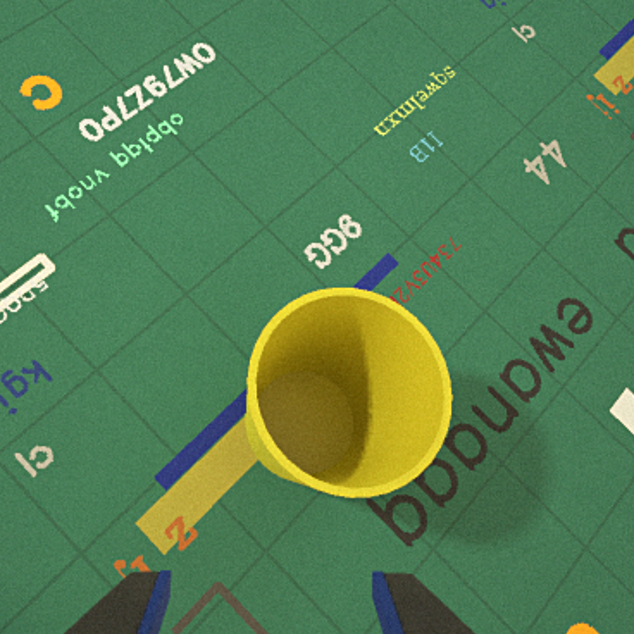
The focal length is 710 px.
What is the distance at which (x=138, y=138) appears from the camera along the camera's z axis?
34.7 cm

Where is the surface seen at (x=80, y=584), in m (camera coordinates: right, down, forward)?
(-0.095, 0.107, 0.283)

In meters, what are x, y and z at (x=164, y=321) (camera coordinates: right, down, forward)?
(-0.071, 0.002, 0.323)

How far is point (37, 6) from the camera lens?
0.356 meters

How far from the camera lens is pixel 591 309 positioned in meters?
0.381

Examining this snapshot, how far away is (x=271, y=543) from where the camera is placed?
0.306 meters

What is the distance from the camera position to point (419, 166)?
1.255ft

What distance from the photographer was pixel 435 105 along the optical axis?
39.7 cm

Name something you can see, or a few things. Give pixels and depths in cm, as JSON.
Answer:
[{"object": "cup", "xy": [347, 393], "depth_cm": 32.7}]

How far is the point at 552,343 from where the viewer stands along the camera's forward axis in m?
0.369

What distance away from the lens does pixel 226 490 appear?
30.8 centimetres
